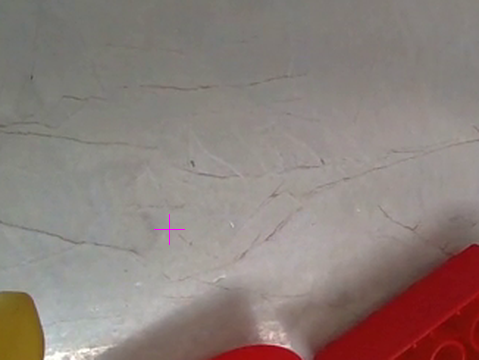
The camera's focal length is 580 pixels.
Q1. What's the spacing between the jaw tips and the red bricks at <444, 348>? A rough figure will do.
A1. 4 in

